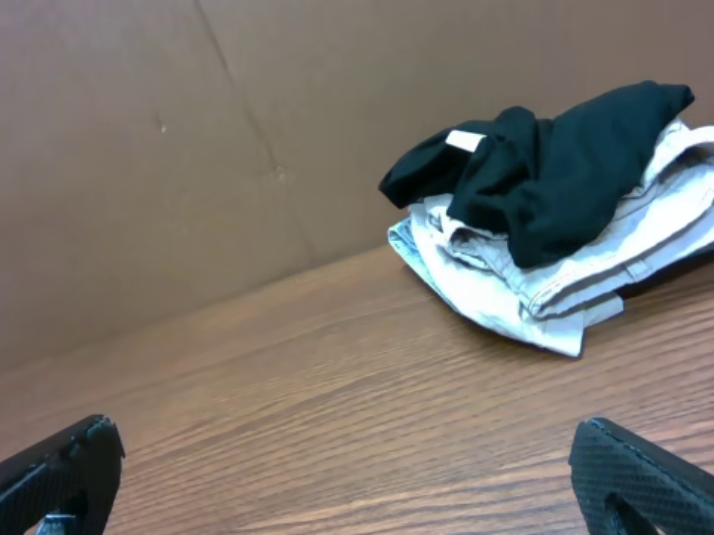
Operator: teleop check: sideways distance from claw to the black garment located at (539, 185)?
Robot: Right 137 mm
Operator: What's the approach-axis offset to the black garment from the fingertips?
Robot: 268 mm
